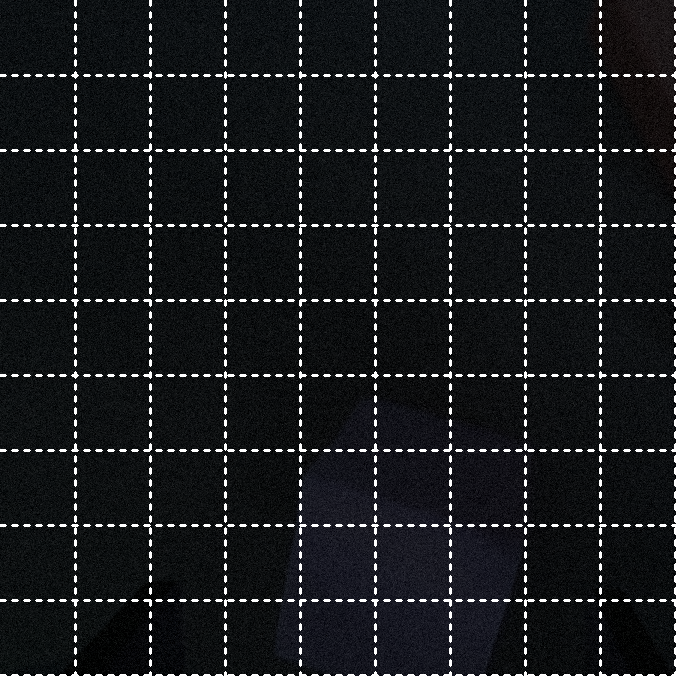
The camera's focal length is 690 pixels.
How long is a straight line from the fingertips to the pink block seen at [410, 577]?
0.018 m

